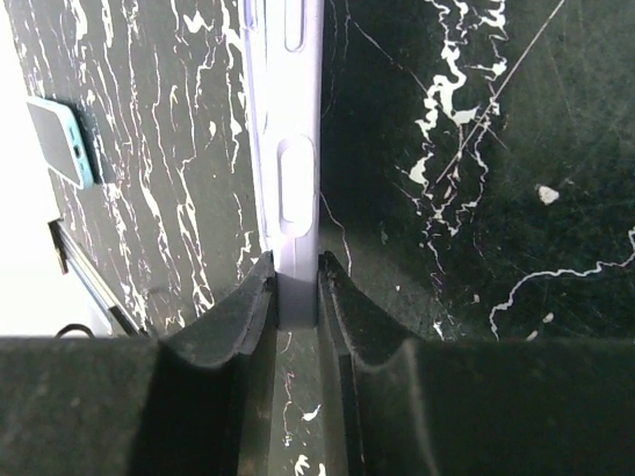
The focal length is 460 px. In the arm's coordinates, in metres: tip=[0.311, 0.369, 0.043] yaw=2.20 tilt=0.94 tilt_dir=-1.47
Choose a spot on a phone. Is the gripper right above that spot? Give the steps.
Phone: pixel (56, 127)
Spot straight below the gripper: (355, 236)
Offset right in the image ≈ -0.348 m
Offset up in the image ≈ -0.033 m (as if seen from straight overhead; perspective puts the point's pixel above the landing spot)
Image right, in the arm's axes = (cos(yaw), sin(yaw)) = (cos(2.20), sin(2.20)) = (-0.589, 0.808)
Image up, in the arm's axes = (-sin(yaw), cos(yaw)) = (-0.808, -0.589)
Move = offset right × image right + offset up × image up = -0.348 × (-0.589, 0.808) + (-0.033) × (-0.808, -0.589) = (0.232, -0.262) m
Target = tip + move = (0.311, 0.369) + (0.232, -0.262) = (0.543, 0.107) m
Length of the move = √(0.232² + (-0.262)²) = 0.350 m
Lined up (within 0.02 m)? 0.350 ≥ 0.02, so no
